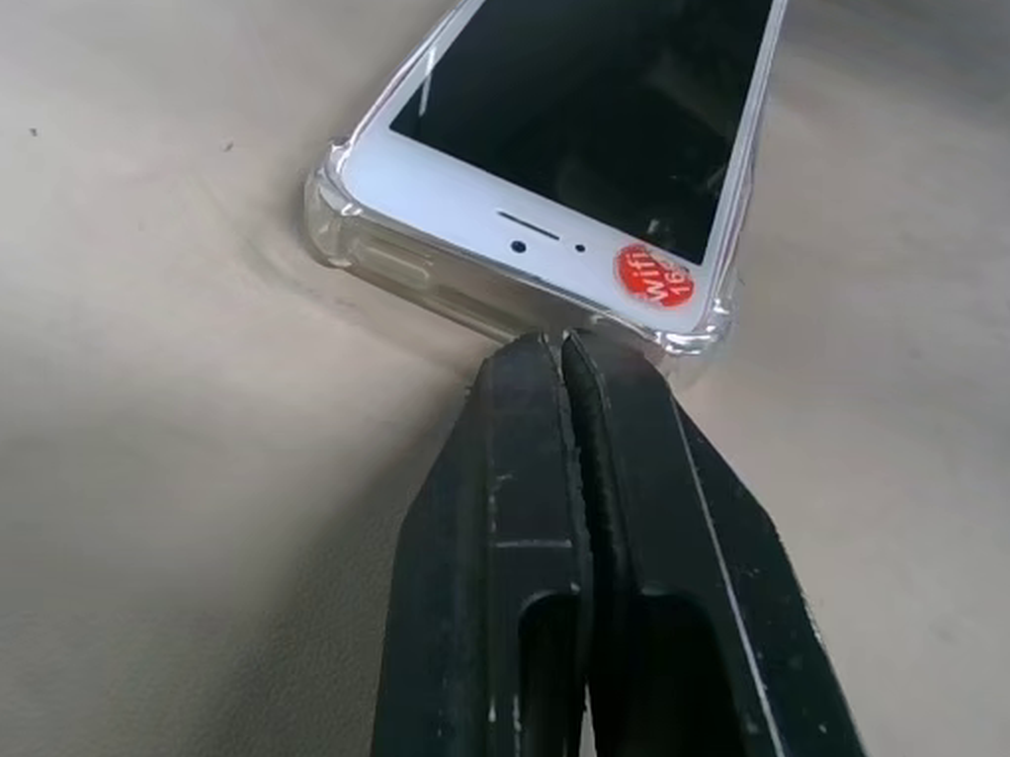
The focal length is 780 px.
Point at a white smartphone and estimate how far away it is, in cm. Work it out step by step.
Pixel: (589, 167)
Edge pixels: (438, 29), (753, 158)
Apparent size = √((753 - 438)² + (158 - 29)²) = 340 px
Real size ≈ 5.7 cm
Distance = focal length · real size / apparent size = 780 · 5.7 / 340 = 13.1 cm
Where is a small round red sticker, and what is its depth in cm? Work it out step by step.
Pixel: (651, 277)
Edge pixels: (618, 258), (688, 299)
Apparent size = √((688 - 618)² + (299 - 258)²) = 81 px
Real size ≈ 1.2 cm
Distance = focal length · real size / apparent size = 780 · 1.2 / 81 = 11.6 cm
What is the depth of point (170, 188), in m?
0.112
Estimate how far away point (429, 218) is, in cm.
10.8
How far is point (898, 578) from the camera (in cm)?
10.4
